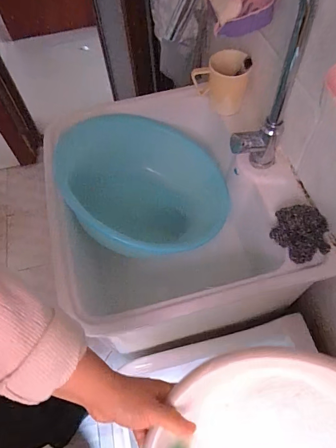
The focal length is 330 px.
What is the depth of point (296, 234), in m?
0.54
